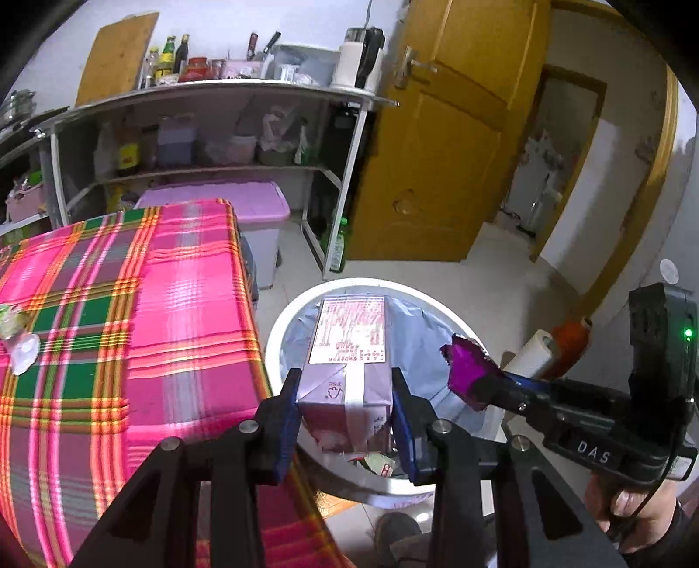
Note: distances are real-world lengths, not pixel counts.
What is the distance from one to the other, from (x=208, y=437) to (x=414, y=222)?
1243mm

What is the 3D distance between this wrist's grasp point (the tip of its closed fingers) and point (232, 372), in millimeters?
91

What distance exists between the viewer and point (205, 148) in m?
0.80

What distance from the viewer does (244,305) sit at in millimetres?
223

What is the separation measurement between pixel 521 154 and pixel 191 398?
3.24m

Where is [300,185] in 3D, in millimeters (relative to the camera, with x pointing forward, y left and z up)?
(1226, 230, 594)

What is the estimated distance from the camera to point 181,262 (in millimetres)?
240

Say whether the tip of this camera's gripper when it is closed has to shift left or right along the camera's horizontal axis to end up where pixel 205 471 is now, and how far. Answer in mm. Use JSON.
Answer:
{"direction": "left", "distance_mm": 43}

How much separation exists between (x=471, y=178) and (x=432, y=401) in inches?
48.28

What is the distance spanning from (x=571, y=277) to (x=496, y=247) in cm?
86.4

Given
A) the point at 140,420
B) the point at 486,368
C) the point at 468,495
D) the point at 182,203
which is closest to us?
the point at 468,495

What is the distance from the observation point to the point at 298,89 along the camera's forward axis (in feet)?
1.92

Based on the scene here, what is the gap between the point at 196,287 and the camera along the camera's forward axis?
22.1 centimetres

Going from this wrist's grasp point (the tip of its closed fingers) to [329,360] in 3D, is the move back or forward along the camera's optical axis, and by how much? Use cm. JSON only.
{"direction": "back", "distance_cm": 2.1}

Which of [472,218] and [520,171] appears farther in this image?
[520,171]

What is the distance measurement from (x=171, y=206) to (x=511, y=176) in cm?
298.2

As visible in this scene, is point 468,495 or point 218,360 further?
point 218,360

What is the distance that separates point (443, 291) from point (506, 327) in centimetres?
39.1

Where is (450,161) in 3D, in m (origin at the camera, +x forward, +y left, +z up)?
(1.025, -0.468, 0.651)

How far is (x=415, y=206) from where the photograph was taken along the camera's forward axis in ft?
3.76

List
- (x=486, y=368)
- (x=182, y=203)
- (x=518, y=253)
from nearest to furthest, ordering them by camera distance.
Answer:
(x=486, y=368) → (x=182, y=203) → (x=518, y=253)

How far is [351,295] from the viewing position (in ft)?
1.06

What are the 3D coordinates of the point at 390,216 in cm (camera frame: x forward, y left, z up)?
(113.7, -19.6, 39.4)

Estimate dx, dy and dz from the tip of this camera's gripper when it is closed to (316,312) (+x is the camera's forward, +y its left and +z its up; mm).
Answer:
(172, 33, 27)

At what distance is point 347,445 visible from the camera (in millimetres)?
115

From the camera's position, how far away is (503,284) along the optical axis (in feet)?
4.96

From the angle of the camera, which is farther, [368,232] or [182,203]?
[368,232]
